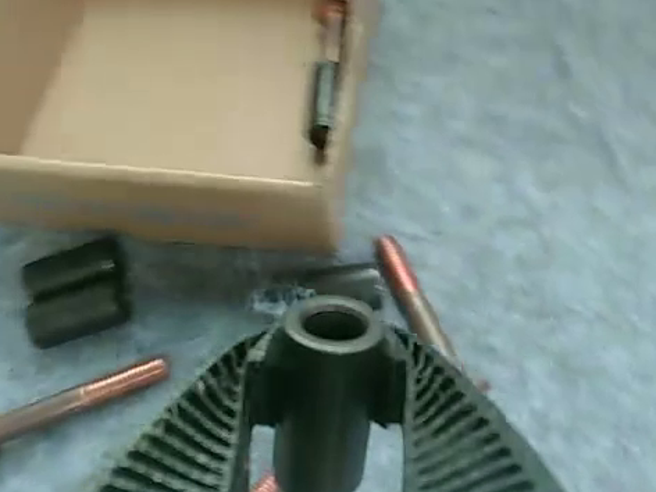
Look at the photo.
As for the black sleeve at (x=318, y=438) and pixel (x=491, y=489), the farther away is the black sleeve at (x=318, y=438).
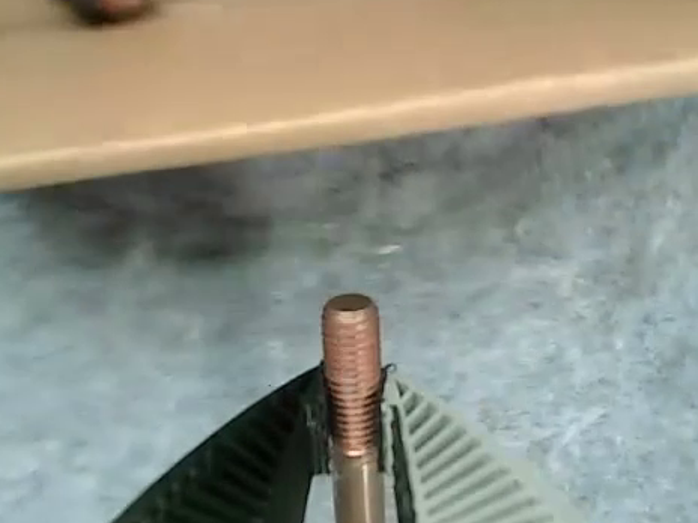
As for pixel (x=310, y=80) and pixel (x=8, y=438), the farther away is pixel (x=8, y=438).
